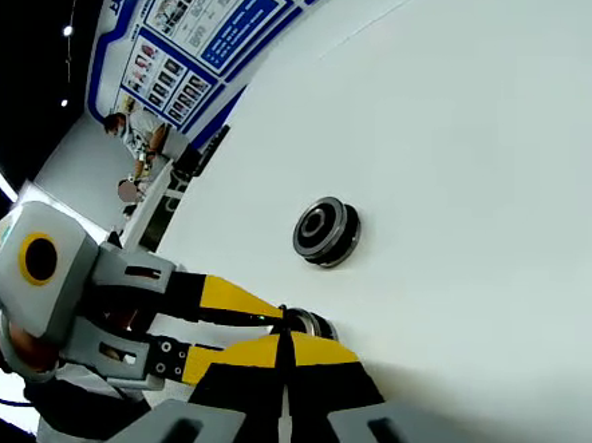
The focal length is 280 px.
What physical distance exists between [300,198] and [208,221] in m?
0.210

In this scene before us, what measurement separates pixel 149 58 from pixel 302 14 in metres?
1.823

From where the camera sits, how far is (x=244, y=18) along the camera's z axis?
6.261 ft

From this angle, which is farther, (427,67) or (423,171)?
(427,67)

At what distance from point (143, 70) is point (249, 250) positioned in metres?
3.428

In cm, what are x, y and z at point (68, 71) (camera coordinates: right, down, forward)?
(-316.5, -202.7, 256.2)

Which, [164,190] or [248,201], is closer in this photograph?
[248,201]

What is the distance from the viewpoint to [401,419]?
0.053 meters

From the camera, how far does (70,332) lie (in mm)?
120

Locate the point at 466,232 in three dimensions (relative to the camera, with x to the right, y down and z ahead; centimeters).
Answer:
(7.9, 0.6, 11.4)

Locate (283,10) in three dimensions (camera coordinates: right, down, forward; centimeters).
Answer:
(-8.6, -167.5, 179.1)

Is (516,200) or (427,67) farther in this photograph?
(427,67)

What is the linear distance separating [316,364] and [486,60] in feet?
0.699

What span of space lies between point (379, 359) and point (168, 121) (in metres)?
3.963

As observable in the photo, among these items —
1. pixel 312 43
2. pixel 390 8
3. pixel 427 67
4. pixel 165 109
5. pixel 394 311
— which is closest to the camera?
pixel 394 311

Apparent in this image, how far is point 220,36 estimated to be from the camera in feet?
6.947

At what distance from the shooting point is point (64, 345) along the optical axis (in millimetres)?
114

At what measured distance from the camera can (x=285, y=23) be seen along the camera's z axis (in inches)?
74.98

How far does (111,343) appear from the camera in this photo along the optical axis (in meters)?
0.122

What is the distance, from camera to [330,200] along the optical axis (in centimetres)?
17.5

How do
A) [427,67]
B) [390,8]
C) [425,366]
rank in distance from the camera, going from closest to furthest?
1. [425,366]
2. [427,67]
3. [390,8]

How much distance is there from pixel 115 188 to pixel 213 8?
3221 mm

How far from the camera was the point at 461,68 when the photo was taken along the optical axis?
0.530 feet
